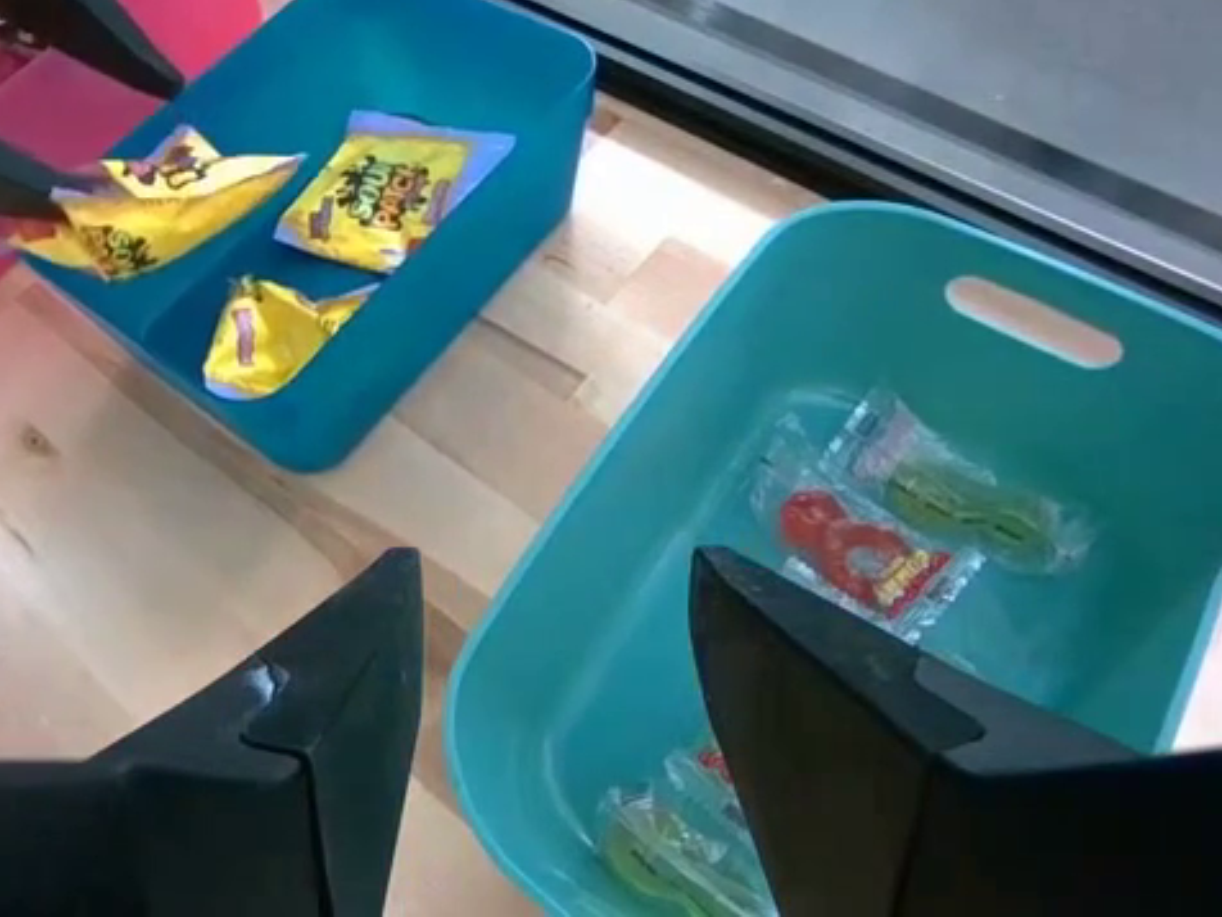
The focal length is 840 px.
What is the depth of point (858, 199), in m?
0.329
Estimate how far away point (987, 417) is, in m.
0.263
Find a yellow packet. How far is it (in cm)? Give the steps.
Position in the image: (180, 193)
Endpoints: (133, 163), (187, 250)
Span in the image = sqrt((187 - 133)^2 + (250 - 163)^2) = 102 px
Real span: about 3.0 cm
Distance = focal length * real span / span in the image = 840 * 3.0 / 102 = 24.7 cm
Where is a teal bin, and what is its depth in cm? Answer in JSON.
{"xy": [1166, 437], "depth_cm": 22.4}
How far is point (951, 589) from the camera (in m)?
0.251
